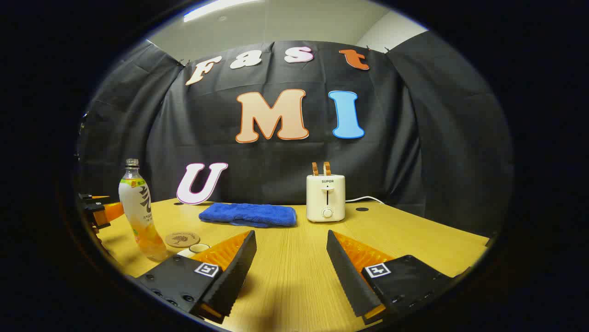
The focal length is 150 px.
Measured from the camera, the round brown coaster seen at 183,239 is 0.25 m away.
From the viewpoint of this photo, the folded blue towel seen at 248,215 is 0.43 m away.
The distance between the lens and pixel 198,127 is 0.74 m.
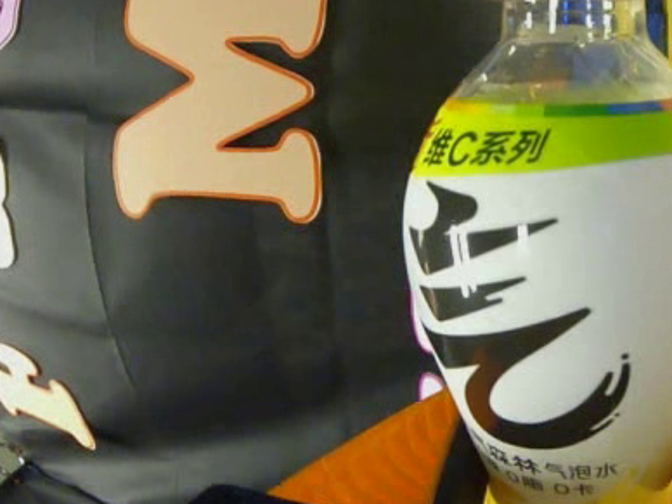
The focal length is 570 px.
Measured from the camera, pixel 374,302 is 0.69 m away.
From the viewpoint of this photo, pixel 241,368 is 0.76 m away.
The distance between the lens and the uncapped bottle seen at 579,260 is 0.07 m.
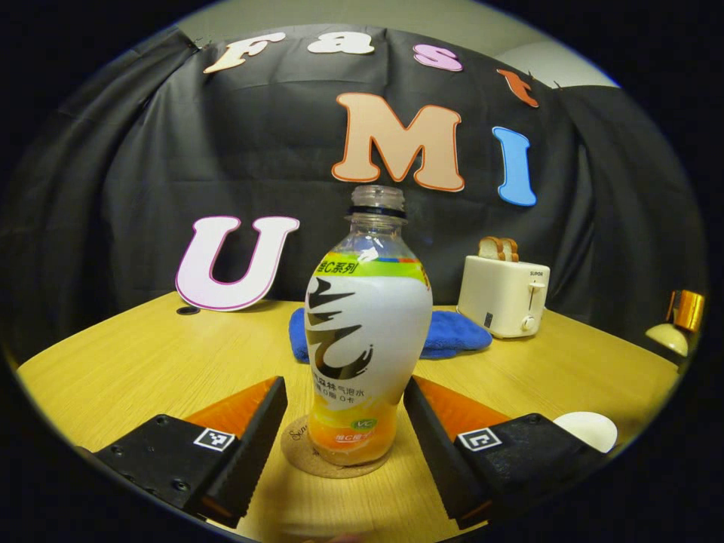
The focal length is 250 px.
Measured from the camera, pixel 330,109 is 0.52 m away.
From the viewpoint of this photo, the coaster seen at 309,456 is 0.13 m away.
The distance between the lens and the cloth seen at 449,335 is 0.34 m.
